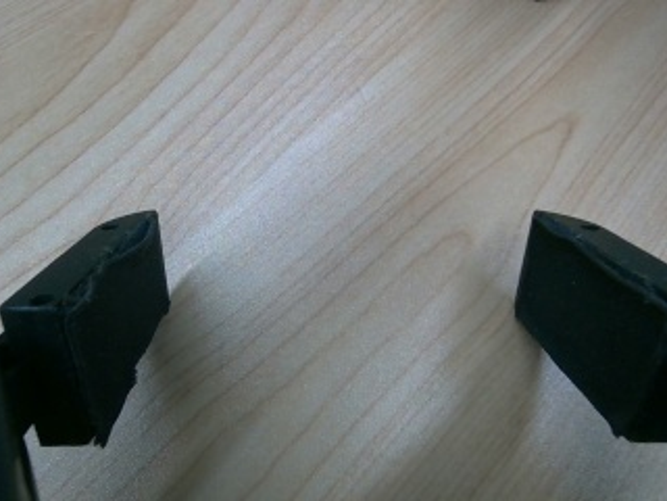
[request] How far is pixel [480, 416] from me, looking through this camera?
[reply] 96 mm
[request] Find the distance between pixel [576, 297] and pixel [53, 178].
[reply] 122 mm
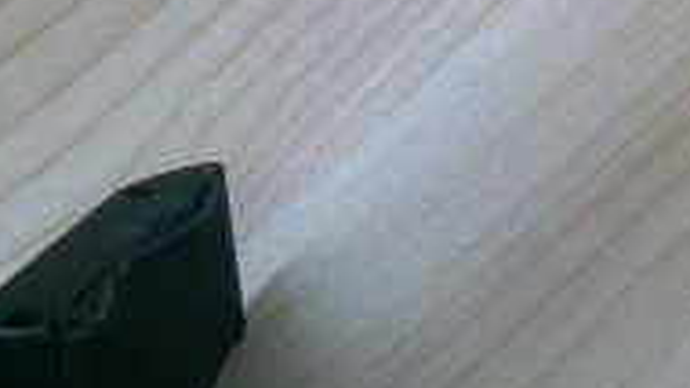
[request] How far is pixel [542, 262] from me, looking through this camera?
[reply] 104 mm
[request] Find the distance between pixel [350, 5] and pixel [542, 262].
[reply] 52 mm
